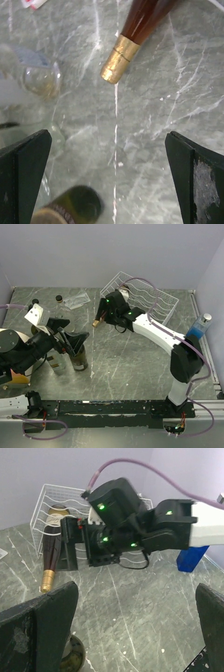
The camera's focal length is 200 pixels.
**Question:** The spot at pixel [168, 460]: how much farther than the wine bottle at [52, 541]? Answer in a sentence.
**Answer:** The spot at pixel [168, 460] sits 184 mm further back.

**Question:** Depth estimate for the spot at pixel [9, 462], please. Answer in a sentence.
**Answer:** The depth is 624 mm.

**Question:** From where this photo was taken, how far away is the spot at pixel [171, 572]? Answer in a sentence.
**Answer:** The spot at pixel [171, 572] sits about 719 mm away.

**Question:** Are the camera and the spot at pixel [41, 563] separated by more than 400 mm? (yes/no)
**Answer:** Yes

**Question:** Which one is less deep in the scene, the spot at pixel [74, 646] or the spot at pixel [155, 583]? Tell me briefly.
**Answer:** The spot at pixel [74, 646].

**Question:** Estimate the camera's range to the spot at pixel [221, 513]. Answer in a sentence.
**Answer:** The camera is 284 mm from the spot at pixel [221, 513].

